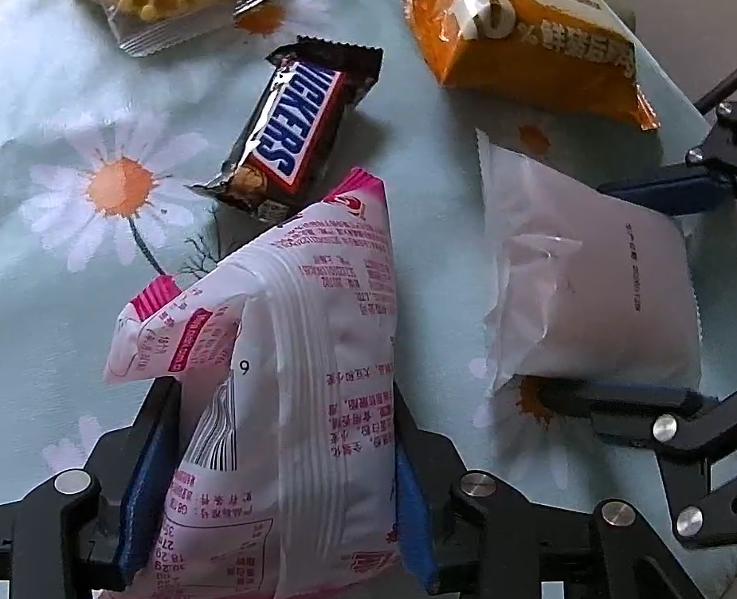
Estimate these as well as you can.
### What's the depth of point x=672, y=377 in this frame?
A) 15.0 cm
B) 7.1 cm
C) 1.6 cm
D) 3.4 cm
A)

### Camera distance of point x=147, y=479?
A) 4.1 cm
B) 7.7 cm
B)

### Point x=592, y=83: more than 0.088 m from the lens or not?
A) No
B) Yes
B)

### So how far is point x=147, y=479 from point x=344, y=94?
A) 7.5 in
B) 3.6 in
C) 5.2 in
C)

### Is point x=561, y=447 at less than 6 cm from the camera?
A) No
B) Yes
A)

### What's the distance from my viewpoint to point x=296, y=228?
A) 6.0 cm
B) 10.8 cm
B)

